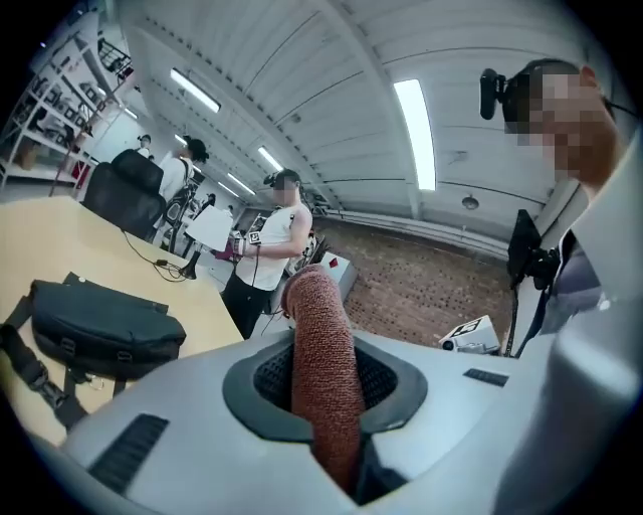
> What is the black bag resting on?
A light wooden table
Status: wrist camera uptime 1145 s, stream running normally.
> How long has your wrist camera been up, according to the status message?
My wrist camera has been up for 1145 s.
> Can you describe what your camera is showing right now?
A wide-angle view of a workshop with a reddish-brown textured finger-like part in the foreground, a black bag on a table, and several people wearing headgear under ceiling lights.
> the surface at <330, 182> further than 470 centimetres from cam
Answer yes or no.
no
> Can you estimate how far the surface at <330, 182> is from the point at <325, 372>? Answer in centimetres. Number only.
336
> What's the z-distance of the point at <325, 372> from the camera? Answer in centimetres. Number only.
6
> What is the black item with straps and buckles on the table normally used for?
Carrying belongings
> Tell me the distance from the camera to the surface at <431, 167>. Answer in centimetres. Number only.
120
